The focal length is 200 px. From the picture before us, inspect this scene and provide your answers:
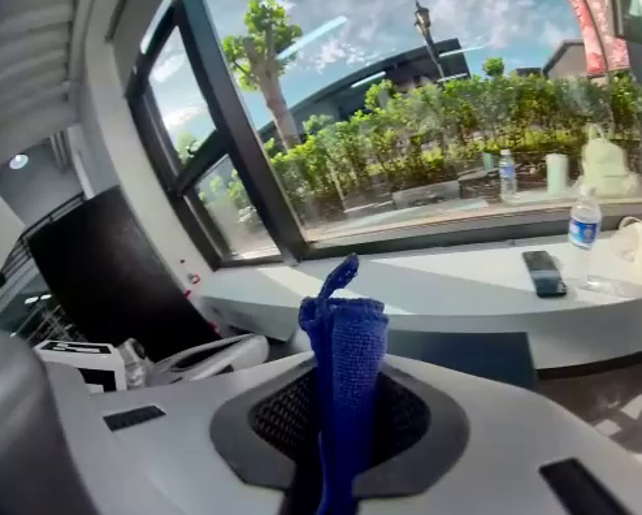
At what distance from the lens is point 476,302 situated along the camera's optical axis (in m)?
0.368

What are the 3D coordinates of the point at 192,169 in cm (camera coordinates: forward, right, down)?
(102.8, -77.1, -51.4)

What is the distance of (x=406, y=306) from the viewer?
46.4cm

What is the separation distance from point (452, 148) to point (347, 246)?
0.528 metres

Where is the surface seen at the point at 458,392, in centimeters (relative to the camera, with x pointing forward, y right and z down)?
(5.7, 5.2, 5.3)

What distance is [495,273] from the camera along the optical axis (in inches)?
15.61

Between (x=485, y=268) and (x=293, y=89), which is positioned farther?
(x=293, y=89)

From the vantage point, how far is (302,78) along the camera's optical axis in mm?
575

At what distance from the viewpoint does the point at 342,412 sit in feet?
0.249

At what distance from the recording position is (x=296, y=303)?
2.233 feet

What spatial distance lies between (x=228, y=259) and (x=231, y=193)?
551 mm

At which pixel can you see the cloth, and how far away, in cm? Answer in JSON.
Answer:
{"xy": [345, 355], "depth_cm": 7.7}

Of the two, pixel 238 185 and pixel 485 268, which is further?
pixel 238 185

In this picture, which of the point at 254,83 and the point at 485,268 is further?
the point at 254,83

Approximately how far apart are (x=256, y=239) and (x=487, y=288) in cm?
117.4

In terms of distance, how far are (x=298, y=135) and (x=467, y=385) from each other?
869 mm

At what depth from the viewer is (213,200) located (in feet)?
4.013

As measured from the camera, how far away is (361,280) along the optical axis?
63.8cm
